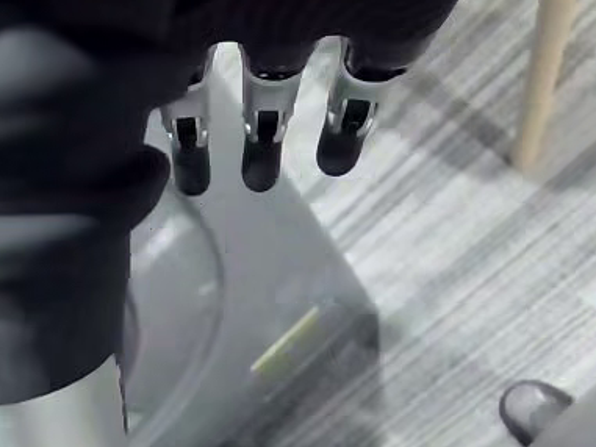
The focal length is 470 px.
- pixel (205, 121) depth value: 15.0 centimetres
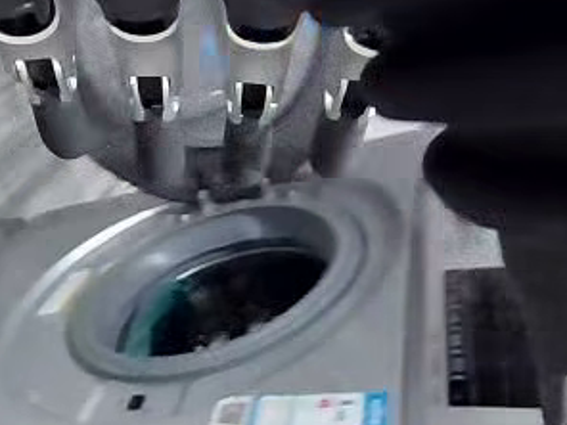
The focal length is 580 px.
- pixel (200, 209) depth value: 80.2 centimetres
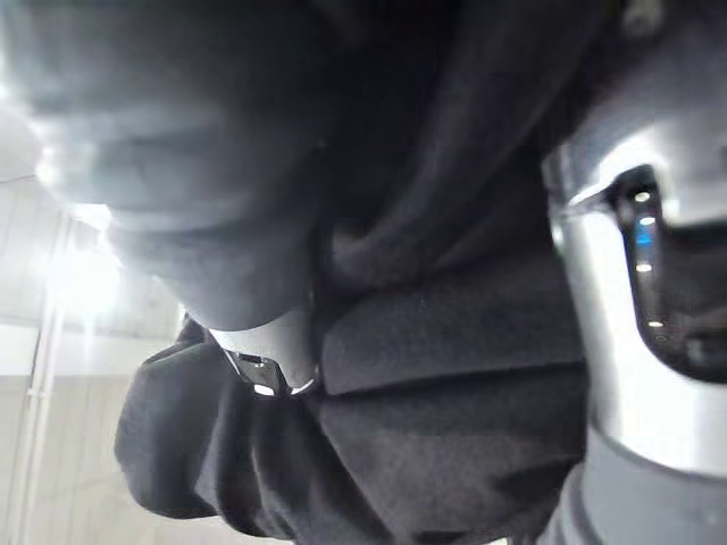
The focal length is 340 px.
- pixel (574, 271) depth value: 6.7 centimetres
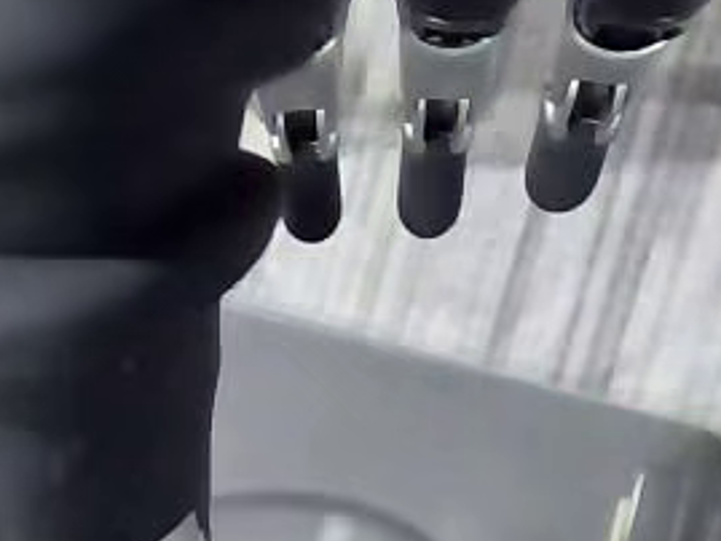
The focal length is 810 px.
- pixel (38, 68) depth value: 4.7 centimetres
